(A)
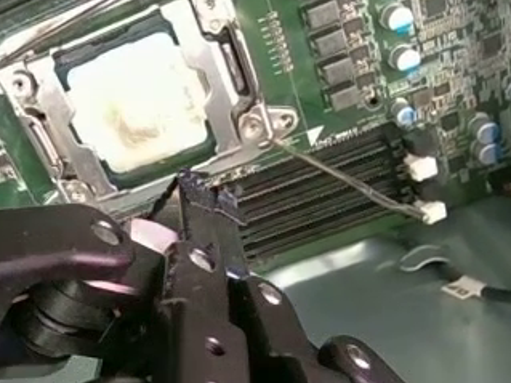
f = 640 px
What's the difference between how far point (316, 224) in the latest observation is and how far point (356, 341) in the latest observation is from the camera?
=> That's about 0.139 m.
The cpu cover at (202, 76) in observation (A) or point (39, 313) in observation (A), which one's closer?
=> Point (39, 313) in observation (A) sits closer.
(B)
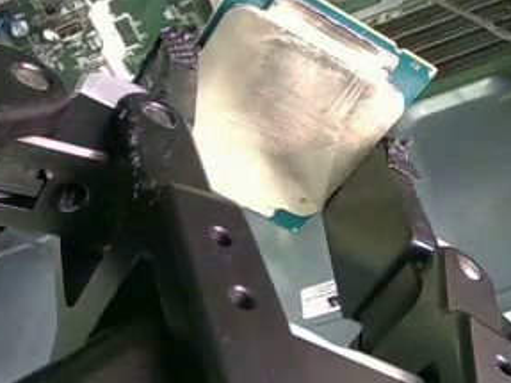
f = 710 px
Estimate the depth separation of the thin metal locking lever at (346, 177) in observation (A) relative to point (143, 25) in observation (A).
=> Estimated 0.040 m.
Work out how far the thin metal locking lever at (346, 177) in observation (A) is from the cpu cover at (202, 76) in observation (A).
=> I get 0.070 m.
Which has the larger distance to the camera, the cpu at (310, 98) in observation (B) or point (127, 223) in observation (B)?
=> The cpu at (310, 98) in observation (B) is the more distant one.
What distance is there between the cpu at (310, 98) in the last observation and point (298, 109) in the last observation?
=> Straight line: 0.003 m.
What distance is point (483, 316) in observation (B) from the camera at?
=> Approximately 0.111 m.
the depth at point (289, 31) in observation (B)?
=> Close to 0.134 m.
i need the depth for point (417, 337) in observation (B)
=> 0.109 m or so.
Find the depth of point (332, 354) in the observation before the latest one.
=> Maybe 0.117 m.
